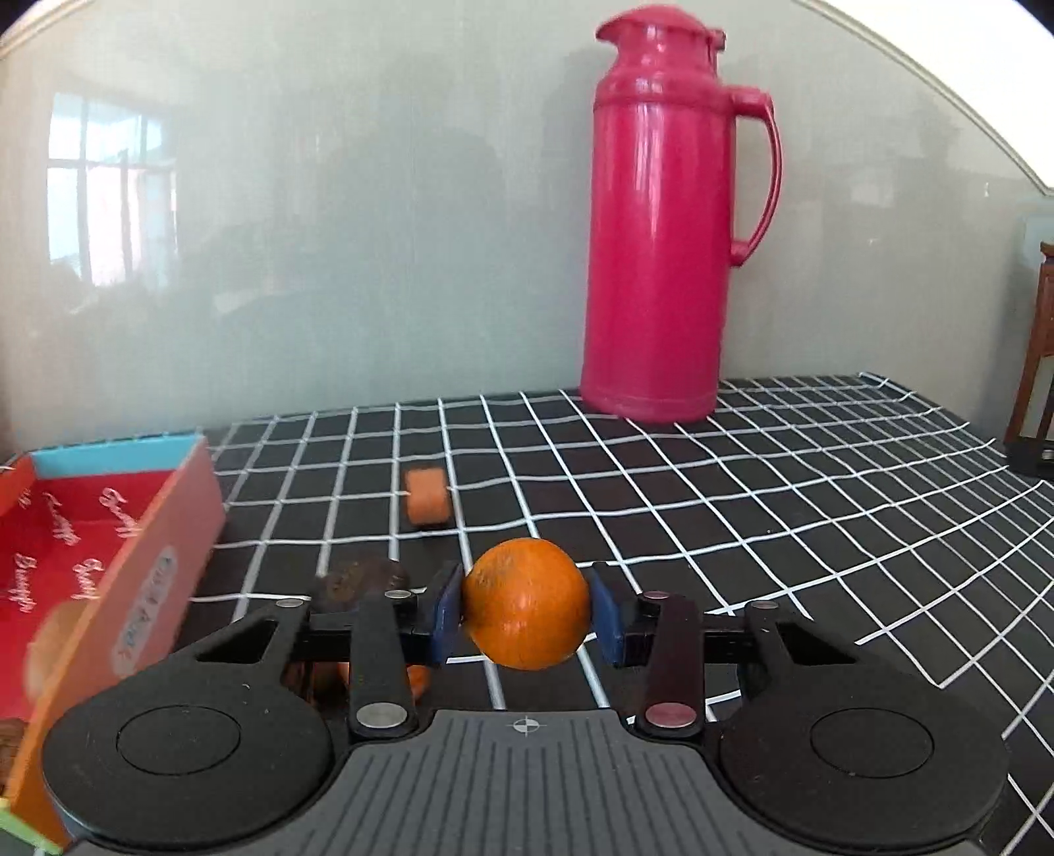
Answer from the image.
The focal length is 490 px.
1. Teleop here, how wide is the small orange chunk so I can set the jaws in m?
approximately 0.025 meters
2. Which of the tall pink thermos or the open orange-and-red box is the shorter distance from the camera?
the open orange-and-red box
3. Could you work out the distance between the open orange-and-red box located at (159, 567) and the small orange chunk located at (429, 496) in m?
approximately 0.149 meters
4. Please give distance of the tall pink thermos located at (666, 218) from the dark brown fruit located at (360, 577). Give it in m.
approximately 0.342 meters
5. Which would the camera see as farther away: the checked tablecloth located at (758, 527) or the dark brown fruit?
the checked tablecloth
